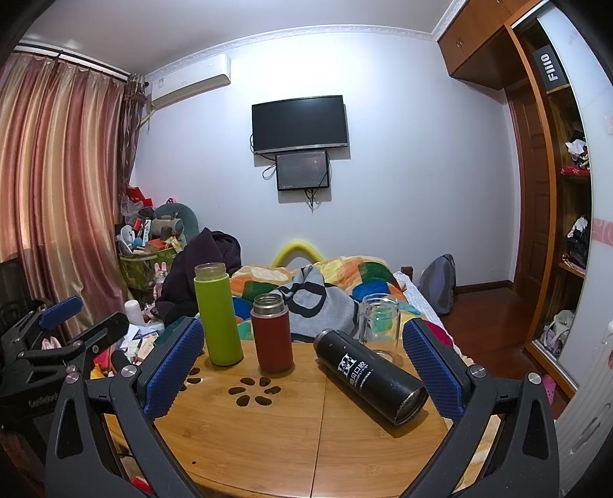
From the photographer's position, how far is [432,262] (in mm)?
1714

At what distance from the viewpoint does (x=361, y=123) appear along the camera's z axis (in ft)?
5.348

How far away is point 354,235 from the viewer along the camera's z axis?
1851mm

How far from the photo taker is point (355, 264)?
1.071 metres

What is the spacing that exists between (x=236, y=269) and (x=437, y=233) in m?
1.605

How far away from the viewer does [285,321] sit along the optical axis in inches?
13.88

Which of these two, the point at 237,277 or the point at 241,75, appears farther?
the point at 241,75

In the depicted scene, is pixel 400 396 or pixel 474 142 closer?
pixel 400 396

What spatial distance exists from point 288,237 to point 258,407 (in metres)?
1.685

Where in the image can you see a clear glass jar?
(378, 326)

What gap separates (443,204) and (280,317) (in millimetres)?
1884

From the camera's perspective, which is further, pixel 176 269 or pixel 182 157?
pixel 182 157

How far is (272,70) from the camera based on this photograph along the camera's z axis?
158.5 cm

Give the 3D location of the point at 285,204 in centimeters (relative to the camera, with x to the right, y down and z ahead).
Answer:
(-12.4, -39.9, 186.2)

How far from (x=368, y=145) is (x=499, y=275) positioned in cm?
180.4

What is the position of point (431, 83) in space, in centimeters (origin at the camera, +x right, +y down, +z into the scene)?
(115.2, -150.4, 143.9)

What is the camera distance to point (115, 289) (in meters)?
1.500

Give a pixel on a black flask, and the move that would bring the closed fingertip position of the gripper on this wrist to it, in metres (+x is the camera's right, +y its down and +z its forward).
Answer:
(370, 375), offset (0.085, 0.115, 0.130)

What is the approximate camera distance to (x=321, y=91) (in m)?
1.598
